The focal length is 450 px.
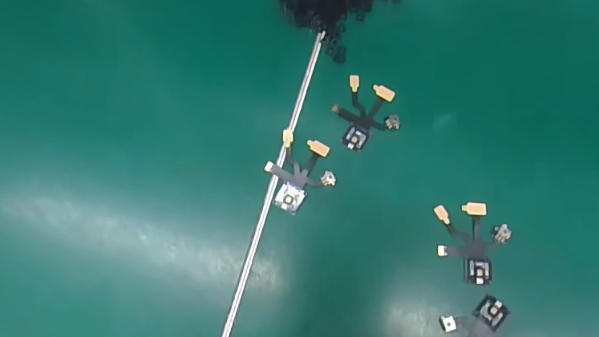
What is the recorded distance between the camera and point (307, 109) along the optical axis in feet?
0.71

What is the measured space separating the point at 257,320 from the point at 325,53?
0.431ft

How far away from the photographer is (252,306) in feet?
0.63

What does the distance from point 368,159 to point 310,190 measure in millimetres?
31

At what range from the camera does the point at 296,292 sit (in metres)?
0.20

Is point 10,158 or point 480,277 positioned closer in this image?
point 480,277

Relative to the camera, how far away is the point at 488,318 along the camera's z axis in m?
0.19

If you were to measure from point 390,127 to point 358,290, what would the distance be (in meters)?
0.08

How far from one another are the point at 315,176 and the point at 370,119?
39 millimetres

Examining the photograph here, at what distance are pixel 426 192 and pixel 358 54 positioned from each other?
0.252ft

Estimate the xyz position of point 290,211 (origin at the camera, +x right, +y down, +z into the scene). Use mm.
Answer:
(-4, 19, 202)

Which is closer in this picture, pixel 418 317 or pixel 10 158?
pixel 418 317

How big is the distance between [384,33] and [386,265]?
117mm

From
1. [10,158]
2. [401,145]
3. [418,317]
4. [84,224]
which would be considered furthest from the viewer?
[84,224]

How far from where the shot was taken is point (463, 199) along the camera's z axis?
0.667 feet

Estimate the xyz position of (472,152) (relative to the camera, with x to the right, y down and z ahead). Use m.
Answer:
(0.083, -0.008, 0.214)

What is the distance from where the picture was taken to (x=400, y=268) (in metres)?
0.20

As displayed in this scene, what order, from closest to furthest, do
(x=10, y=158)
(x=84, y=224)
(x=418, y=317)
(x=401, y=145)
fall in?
(x=418, y=317)
(x=401, y=145)
(x=10, y=158)
(x=84, y=224)

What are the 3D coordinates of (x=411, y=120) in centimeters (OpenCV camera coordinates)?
(5.4, -2.3, 21.5)

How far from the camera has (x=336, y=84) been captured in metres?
0.22

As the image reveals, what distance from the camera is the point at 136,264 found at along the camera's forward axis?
600 millimetres

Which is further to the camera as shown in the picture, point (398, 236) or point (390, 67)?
point (390, 67)

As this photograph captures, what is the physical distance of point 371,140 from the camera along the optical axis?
21.1 cm
